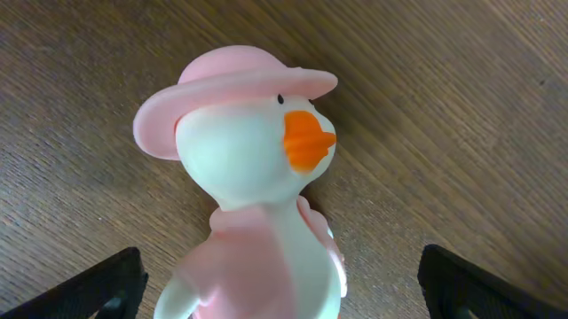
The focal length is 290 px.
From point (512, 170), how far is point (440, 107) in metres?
0.05

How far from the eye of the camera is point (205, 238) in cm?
12.9

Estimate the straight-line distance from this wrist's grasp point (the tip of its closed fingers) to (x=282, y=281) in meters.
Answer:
0.01

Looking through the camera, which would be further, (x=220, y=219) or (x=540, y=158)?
(x=540, y=158)

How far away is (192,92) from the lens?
0.268ft

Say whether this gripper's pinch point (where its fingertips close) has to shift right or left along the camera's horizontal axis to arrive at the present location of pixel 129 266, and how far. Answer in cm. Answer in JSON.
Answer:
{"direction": "left", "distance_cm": 4.6}

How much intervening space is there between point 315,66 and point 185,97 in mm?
71

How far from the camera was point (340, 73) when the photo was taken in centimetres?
13.6

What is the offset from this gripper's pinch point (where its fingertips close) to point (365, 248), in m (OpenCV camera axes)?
(0.040, 0.009, 0.044)

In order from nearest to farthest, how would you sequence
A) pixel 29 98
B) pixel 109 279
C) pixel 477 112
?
pixel 109 279, pixel 29 98, pixel 477 112

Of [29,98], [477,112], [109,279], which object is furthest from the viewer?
[477,112]

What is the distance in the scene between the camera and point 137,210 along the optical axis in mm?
125

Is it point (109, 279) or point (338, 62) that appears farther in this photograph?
point (338, 62)

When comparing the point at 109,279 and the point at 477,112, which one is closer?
the point at 109,279

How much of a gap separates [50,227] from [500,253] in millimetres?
216

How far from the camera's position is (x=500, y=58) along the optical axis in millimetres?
148

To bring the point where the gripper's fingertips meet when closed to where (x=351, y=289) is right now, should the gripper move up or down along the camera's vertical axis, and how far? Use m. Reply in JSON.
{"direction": "down", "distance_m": 0.029}

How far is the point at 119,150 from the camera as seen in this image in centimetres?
12.4

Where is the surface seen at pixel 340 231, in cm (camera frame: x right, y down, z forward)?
(2.6, 3.4, 13.8)

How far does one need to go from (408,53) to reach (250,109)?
3.88 inches

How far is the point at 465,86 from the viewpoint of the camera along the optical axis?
145 mm

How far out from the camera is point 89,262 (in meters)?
0.12

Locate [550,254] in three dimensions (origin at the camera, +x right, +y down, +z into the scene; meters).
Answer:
(0.143, 0.051, 0.154)

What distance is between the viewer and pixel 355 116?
0.14m

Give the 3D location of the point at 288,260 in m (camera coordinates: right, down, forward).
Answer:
(0.001, 0.031, 0.088)

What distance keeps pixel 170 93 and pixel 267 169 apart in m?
0.04

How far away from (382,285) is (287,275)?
0.08m
